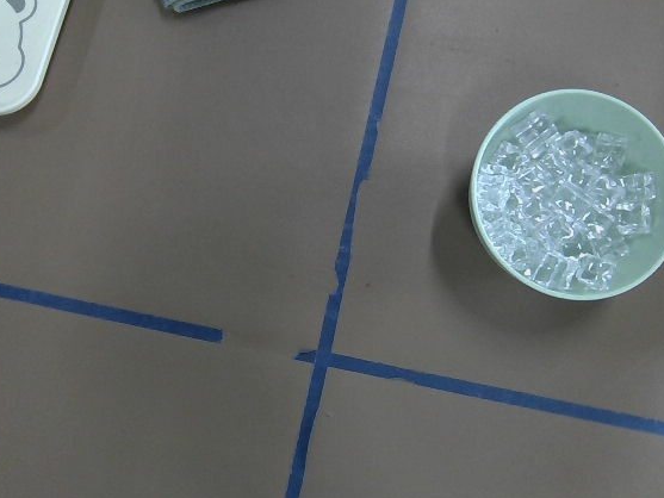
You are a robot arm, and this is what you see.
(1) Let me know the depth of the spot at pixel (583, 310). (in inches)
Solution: 15.7 in
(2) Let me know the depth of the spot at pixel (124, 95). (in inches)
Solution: 15.9 in
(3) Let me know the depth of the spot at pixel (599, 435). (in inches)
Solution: 15.4 in
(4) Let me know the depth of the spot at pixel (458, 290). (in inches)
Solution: 15.7 in
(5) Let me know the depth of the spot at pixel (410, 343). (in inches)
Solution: 15.5 in
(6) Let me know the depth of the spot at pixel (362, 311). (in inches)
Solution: 15.5 in
